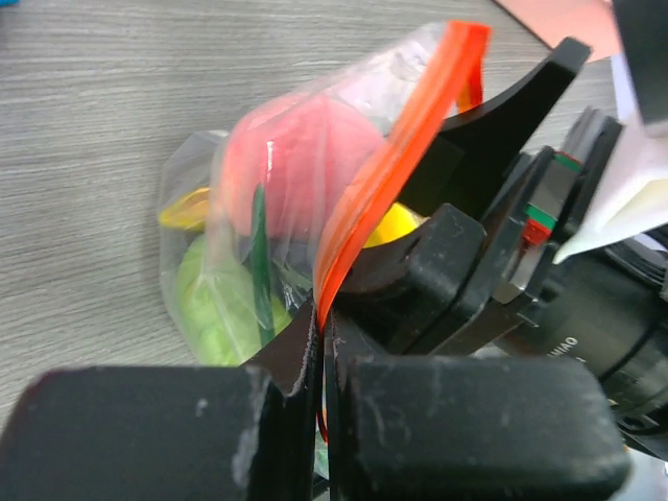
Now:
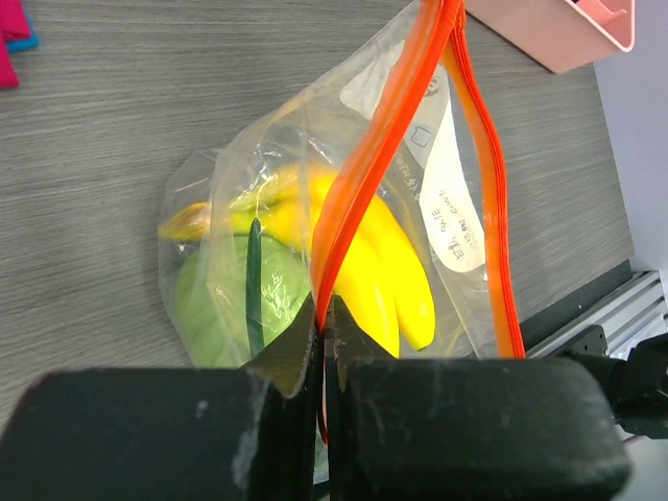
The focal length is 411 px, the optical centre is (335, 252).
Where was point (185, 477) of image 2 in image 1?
on the gripper
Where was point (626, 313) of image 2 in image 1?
hidden
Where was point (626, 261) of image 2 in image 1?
hidden
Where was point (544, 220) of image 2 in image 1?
hidden
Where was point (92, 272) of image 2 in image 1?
[76, 259]
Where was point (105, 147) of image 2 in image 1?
[94, 122]
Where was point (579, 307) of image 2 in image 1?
hidden
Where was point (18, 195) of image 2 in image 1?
out of view
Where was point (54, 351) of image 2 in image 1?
[32, 344]
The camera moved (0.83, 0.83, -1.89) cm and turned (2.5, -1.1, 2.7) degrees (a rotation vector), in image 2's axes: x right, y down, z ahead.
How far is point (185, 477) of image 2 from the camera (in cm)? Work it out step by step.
Same point in image 1: it moves with the camera, so can't triangulate
Depth by eye ≈ 2.9 cm
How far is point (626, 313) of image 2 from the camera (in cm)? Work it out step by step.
Same point in image 1: hidden, so can't triangulate
Depth by eye ≈ 58.4 cm
